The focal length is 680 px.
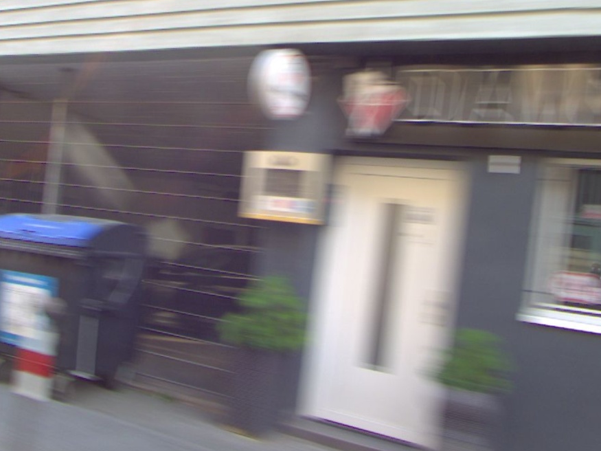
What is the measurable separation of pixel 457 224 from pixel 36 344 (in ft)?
11.2

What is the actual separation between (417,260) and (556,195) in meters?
1.10

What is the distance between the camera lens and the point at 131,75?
633 cm

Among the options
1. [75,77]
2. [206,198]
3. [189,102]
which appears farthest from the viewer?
[206,198]

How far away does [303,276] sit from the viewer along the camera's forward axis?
534cm

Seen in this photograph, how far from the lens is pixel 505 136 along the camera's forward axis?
15.5 ft

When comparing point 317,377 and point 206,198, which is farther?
point 206,198

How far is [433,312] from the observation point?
5113mm

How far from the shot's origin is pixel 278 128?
511 centimetres

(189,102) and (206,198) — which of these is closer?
(189,102)

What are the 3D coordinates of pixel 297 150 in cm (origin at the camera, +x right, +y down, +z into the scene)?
(-3, -57, 540)

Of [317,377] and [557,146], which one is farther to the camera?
[317,377]

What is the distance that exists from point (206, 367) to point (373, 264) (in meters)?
3.93

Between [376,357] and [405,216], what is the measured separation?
4.73ft

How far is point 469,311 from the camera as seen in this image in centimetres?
483

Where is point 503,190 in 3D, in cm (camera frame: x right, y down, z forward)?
(138, -22, 479)

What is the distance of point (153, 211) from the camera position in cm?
1929

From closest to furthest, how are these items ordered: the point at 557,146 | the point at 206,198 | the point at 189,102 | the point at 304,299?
1. the point at 557,146
2. the point at 304,299
3. the point at 189,102
4. the point at 206,198

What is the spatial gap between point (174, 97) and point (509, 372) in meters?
4.28

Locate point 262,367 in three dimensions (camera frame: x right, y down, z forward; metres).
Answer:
(-0.29, 1.03, 5.06)

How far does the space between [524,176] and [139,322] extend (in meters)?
3.32

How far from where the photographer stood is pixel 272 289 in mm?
5283

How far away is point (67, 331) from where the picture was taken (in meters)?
5.18
